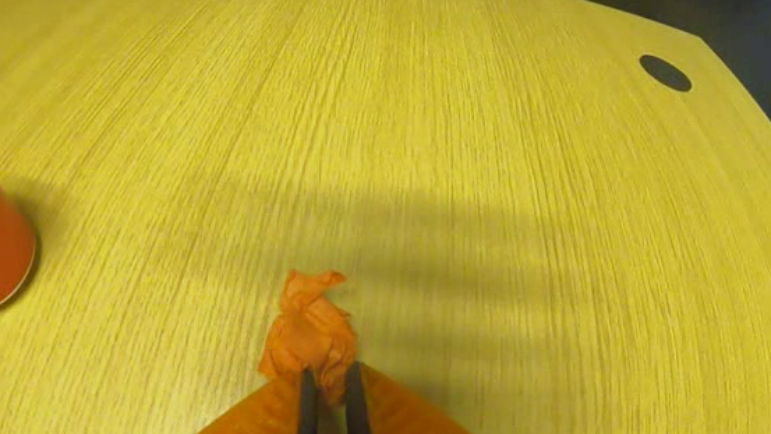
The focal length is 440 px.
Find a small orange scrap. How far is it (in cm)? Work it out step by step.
Location: (313, 339)
Edge pixels: (275, 321), (356, 345)
Size in pixels = √((356 - 275)² + (345 - 321)²) = 84 px
Real size ≈ 3.1 cm
Distance from the camera = focal length × real size / size in pixels = 440 × 3.1 / 84 = 16.2 cm
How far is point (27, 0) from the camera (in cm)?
35.7
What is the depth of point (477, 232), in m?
0.195
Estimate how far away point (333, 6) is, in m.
0.327
